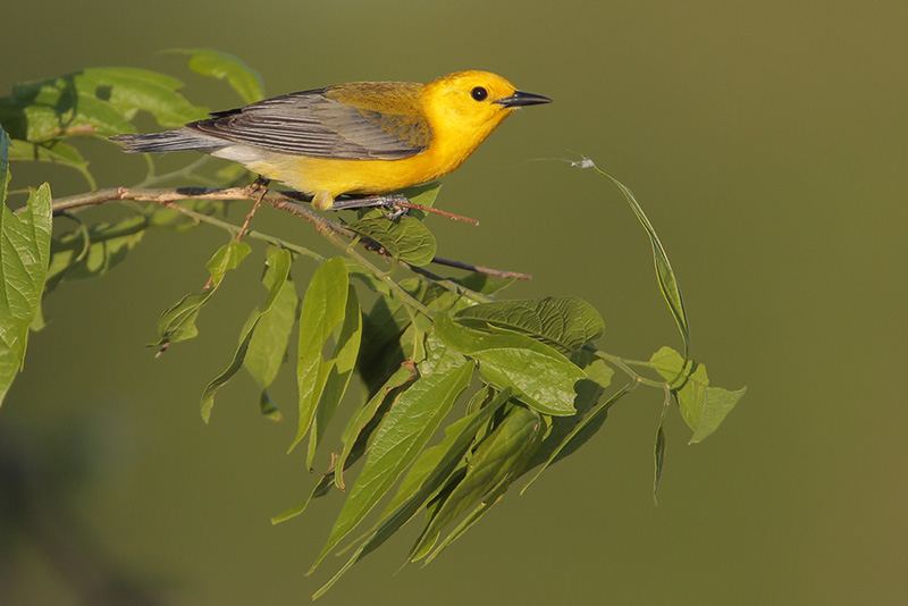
* **the thin twig at (249, 193) length (centimetres):** 15
* **the thin twig at (249, 193) depth value (centimetres):** 36
